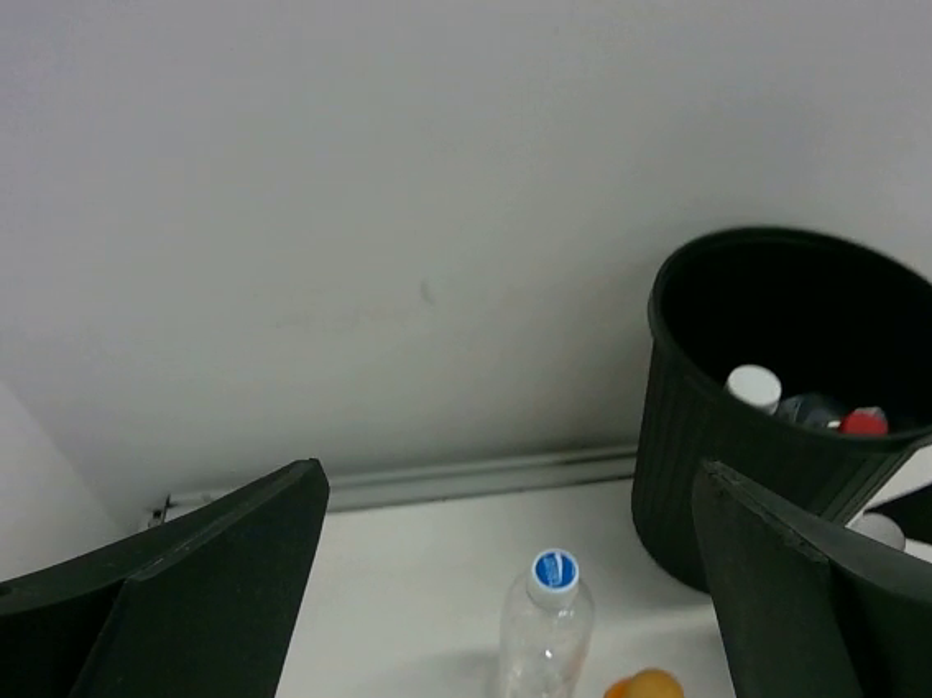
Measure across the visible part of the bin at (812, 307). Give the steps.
Physical size ≈ 30.7 cm
Opposite edges: (632, 498), (901, 266)
Apparent size = √((901 − 632)² + (498 − 266)²) = 355 px
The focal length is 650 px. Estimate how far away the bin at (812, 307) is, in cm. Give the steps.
Depth = focal length × physical size / apparent size = 650 × 30.7 / 355 = 56.2 cm
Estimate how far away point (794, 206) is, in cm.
57.5
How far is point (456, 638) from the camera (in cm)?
56.8
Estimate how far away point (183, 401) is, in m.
0.620
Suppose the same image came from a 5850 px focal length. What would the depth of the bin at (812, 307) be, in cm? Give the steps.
Depth = focal length × physical size / apparent size = 5850 × 30.7 / 355 = 505.9 cm
